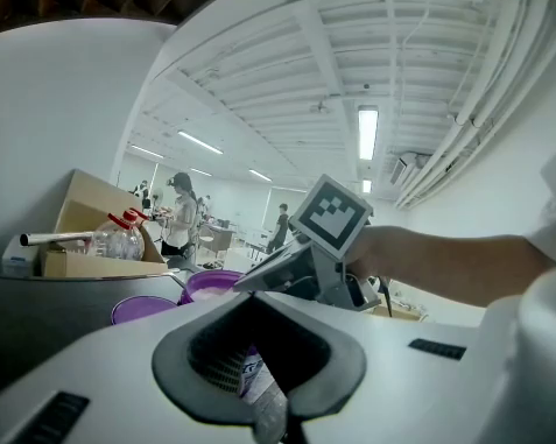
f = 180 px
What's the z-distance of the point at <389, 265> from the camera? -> 0.19 meters
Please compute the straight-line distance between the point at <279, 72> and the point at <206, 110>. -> 1.49 meters
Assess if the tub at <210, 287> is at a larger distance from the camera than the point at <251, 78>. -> No
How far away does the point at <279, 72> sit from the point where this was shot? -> 1.53 meters
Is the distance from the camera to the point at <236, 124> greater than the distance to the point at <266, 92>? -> Yes
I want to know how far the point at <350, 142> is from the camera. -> 2.40 meters
